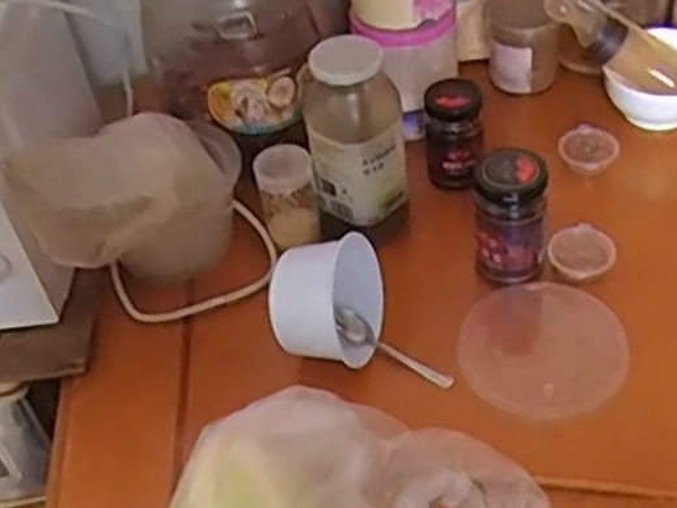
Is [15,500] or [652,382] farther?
[15,500]

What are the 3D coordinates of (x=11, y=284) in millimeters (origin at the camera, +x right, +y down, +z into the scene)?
(-280, 26, 785)

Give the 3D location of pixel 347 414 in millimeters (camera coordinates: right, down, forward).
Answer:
(7, 121, 682)

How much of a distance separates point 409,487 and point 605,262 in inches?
11.60

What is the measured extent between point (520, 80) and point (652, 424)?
443mm

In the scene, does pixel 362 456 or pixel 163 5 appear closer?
pixel 362 456

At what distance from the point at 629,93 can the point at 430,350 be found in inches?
13.61

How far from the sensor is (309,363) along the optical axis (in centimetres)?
78.7

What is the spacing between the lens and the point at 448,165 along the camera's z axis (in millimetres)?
896

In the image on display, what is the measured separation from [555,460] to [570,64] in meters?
0.50

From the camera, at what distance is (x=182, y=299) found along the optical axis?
0.86 meters

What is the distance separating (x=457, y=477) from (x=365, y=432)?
0.252 feet

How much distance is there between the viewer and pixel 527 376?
760 mm

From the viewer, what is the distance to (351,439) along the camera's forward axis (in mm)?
665

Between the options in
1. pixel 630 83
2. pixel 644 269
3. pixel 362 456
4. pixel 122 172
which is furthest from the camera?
pixel 630 83

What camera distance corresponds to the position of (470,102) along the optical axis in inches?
33.90

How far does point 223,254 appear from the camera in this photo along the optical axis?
0.89 m

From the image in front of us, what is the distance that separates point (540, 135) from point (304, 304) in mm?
424

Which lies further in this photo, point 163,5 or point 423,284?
point 423,284

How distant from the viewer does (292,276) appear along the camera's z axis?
730mm

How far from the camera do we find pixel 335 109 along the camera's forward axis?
2.596 feet

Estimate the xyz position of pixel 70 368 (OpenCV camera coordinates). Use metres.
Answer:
(-0.234, 0.100, 0.799)

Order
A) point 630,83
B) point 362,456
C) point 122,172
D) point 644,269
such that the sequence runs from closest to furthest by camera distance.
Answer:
point 362,456, point 122,172, point 644,269, point 630,83
